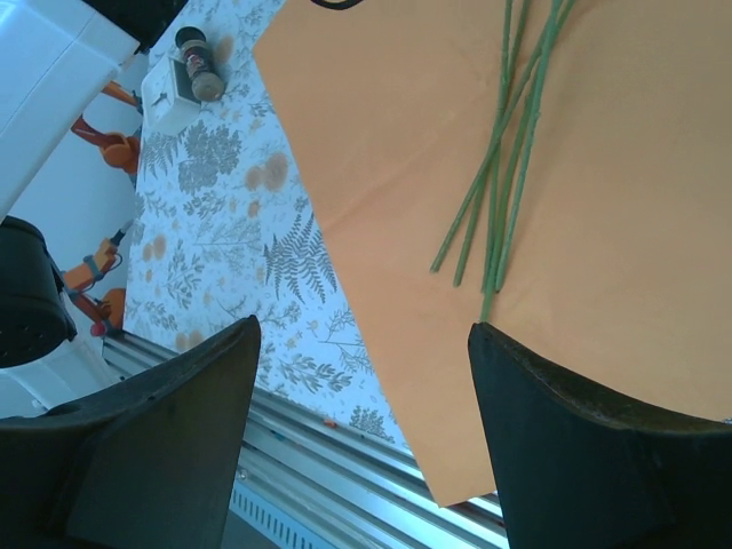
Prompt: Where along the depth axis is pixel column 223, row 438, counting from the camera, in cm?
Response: Approximately 11 cm.

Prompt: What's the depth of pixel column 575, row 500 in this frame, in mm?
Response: Estimated at 75 mm.

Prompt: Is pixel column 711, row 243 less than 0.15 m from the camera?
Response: No

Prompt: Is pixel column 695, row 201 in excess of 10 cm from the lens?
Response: Yes

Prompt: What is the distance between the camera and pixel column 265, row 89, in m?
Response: 0.55 m or so.

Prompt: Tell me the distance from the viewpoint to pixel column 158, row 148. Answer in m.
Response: Its depth is about 0.72 m.

